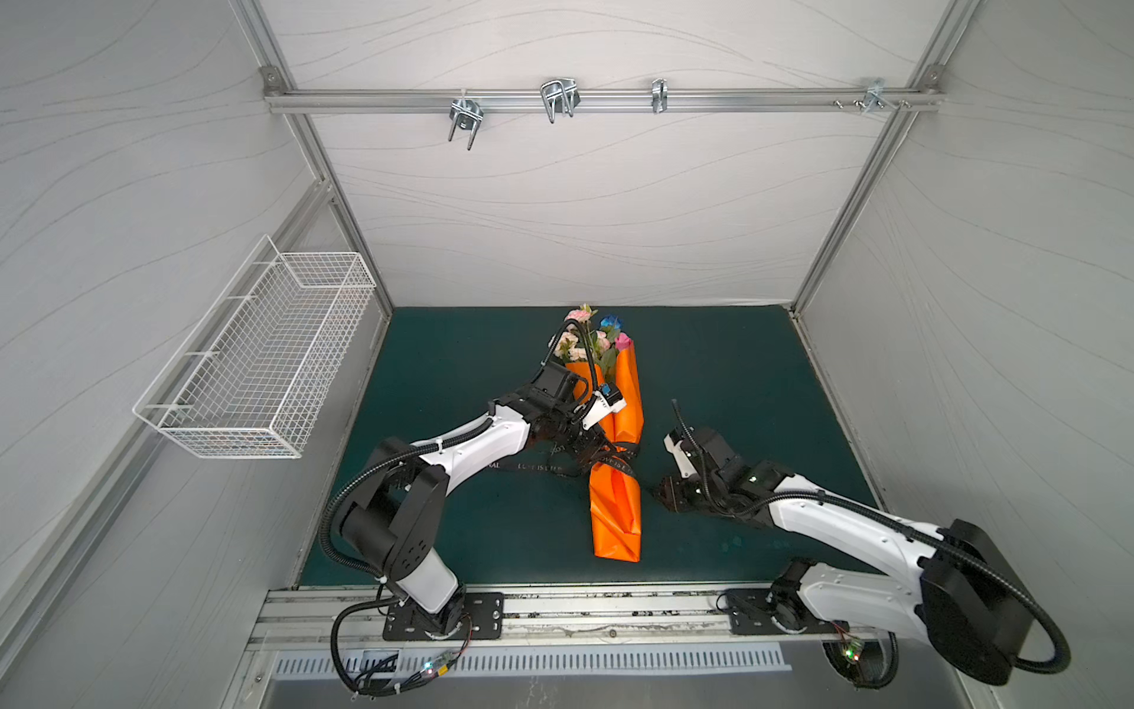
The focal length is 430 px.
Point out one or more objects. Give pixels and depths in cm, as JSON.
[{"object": "white slotted cable duct", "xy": [746, 655], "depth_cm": 72.3}, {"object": "white wire basket", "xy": [255, 377], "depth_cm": 69.6}, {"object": "metal ring clamp", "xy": [660, 98], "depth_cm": 80.0}, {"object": "aluminium crossbar rail", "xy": [274, 100], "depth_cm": 78.7}, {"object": "metal bracket clamp", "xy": [875, 96], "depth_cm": 78.2}]
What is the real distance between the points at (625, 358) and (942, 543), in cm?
60.4
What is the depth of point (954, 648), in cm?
44.2
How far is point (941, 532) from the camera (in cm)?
45.8
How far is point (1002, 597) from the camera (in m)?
0.438
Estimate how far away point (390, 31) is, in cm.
76.6
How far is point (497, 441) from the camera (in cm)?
57.5
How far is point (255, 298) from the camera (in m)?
0.716
